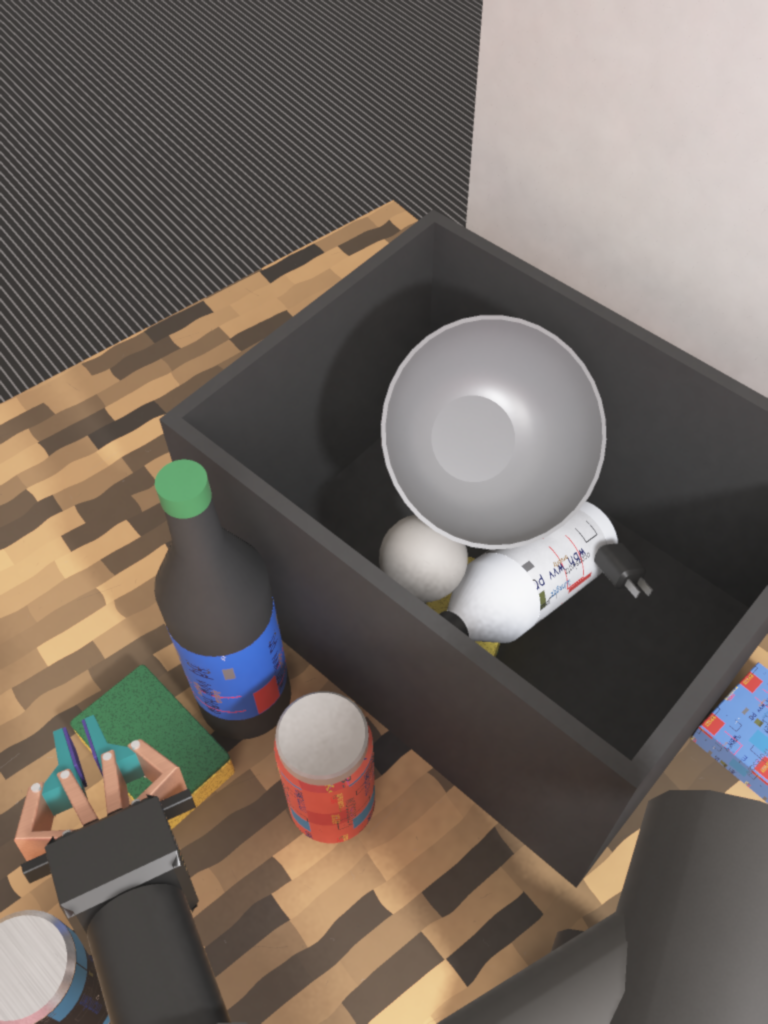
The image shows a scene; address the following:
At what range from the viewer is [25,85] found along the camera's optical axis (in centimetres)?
243.5

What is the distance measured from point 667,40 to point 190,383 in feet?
1.819

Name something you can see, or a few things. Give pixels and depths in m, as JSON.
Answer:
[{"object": "bottle", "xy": [528, 579], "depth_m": 0.745}, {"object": "bowl", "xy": [493, 432], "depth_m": 0.769}]

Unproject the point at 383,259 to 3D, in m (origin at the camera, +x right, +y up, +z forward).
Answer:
(0.000, 0.201, 0.793)

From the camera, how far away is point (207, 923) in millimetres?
720

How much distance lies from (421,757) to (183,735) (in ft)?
0.613

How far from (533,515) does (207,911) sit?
0.376m

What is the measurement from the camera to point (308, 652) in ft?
2.678

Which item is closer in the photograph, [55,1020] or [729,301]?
[55,1020]

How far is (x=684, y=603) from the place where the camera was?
862 mm

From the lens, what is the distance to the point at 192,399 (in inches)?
28.01

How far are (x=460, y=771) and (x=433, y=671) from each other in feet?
0.434

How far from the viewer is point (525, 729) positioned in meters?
0.605

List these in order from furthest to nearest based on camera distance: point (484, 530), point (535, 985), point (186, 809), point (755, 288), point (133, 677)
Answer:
point (755, 288)
point (133, 677)
point (484, 530)
point (186, 809)
point (535, 985)

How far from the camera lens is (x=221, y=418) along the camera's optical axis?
74.0 centimetres

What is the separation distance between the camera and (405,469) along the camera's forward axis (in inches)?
29.05

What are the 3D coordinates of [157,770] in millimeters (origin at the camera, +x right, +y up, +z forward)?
(-115, -131, 505)

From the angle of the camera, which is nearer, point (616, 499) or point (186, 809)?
point (186, 809)
